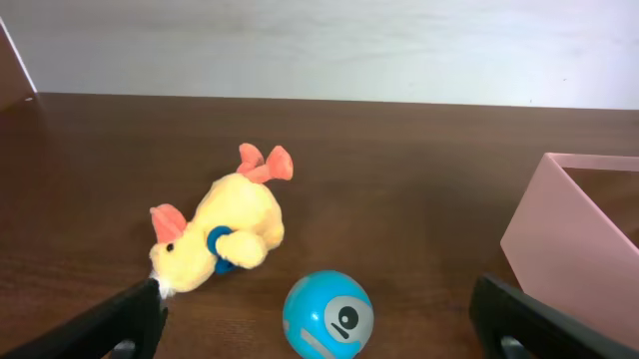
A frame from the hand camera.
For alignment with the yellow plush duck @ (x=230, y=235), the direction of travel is left.
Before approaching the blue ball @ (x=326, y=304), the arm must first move 4mm right and 77mm down.
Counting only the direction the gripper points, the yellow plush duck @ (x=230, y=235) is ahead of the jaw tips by 129mm.
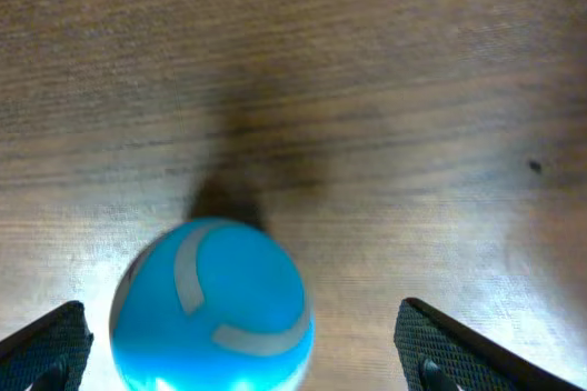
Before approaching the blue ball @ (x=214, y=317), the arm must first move 7mm left and 8mm up.
